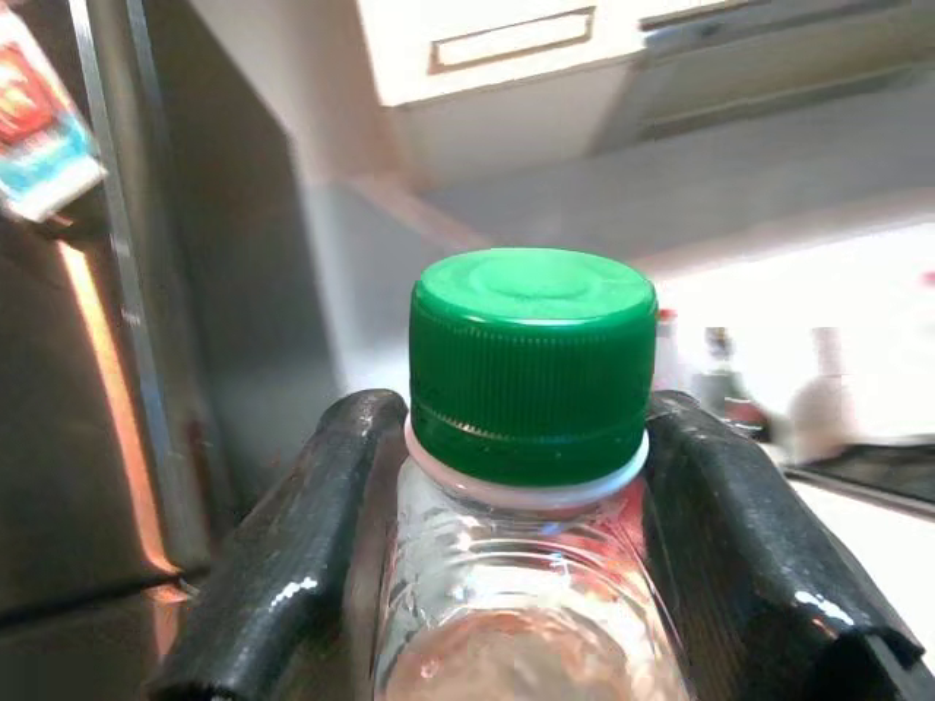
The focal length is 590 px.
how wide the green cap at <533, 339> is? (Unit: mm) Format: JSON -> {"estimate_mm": 29}
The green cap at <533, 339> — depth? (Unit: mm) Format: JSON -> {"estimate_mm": 62}
